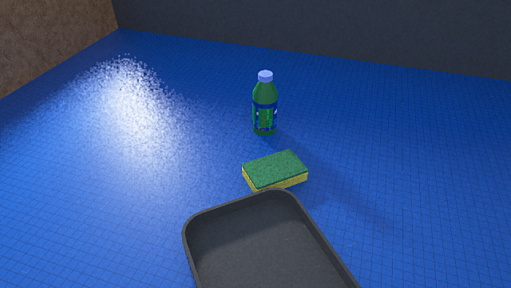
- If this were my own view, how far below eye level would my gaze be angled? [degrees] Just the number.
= 40
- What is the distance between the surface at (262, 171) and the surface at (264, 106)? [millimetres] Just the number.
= 154
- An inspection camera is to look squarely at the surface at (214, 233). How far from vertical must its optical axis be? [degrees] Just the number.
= 0
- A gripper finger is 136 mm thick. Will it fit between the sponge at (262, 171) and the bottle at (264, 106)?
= no
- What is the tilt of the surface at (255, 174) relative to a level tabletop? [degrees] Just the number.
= 1
